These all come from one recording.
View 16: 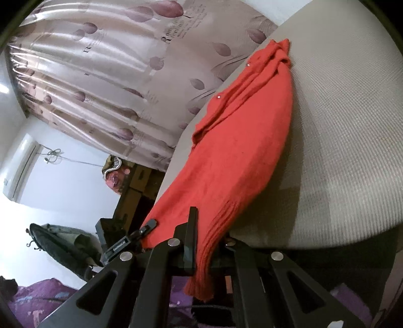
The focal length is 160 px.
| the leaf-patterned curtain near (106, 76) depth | 607 millimetres |
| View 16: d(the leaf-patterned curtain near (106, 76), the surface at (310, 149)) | 923 millimetres |
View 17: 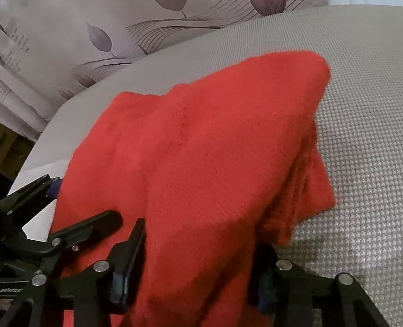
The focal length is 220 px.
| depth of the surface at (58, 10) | 316 millimetres |
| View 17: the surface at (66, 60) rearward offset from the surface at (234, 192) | 376 millimetres |
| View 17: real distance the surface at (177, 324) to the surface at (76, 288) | 44 millimetres |
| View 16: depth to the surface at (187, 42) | 441 millimetres |
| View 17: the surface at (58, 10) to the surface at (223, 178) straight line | 532 millimetres |
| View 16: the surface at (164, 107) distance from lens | 793 millimetres |
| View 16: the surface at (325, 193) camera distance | 105 millimetres |
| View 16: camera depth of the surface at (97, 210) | 1385 millimetres |
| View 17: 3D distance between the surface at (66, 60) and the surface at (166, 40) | 313 millimetres |
